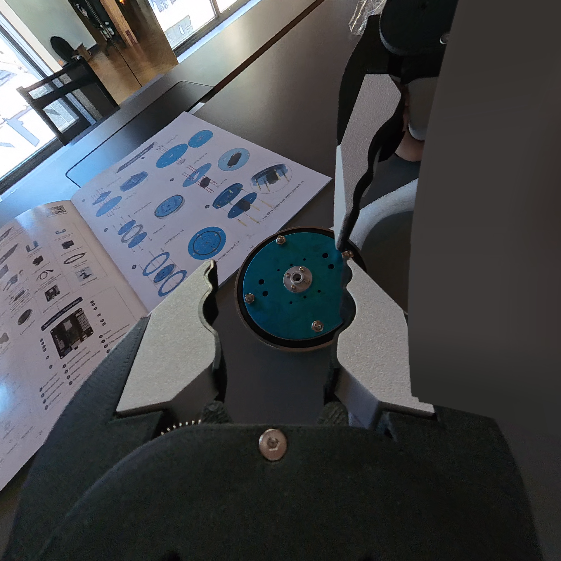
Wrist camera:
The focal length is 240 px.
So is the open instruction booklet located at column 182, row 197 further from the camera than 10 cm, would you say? Yes.
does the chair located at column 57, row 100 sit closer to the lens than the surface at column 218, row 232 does No.
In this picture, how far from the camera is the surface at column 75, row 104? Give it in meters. 1.503 m.
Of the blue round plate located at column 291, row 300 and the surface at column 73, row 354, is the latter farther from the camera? Yes.
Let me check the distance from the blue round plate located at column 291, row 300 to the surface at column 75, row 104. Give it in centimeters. 220.0 cm.
